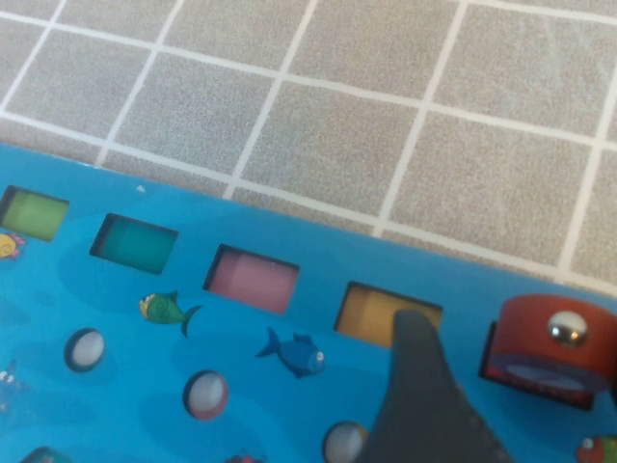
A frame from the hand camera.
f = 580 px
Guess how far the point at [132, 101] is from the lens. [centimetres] I'd say 20.0cm.
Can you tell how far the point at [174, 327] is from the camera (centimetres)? Looks like 16.2cm.
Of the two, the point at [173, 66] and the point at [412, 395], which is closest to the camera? The nearer one is the point at [412, 395].
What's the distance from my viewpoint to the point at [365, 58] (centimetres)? It's 18.6cm away.
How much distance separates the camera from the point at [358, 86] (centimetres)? Close to 18.3cm.
